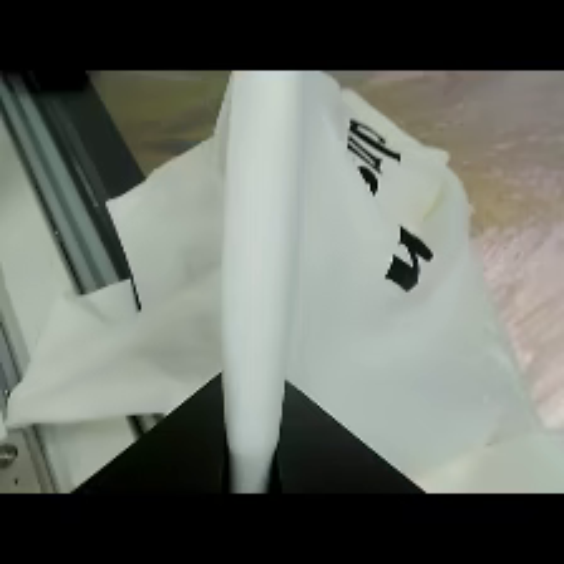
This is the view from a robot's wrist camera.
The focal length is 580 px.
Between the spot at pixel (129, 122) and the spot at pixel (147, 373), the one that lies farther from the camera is the spot at pixel (129, 122).
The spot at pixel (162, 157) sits 61 cm from the camera.
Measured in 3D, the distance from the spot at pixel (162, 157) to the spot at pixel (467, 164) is 30 cm.
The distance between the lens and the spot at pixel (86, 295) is 57 cm.
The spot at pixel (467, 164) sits 52 cm from the camera.
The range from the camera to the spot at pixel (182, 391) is 49 cm.
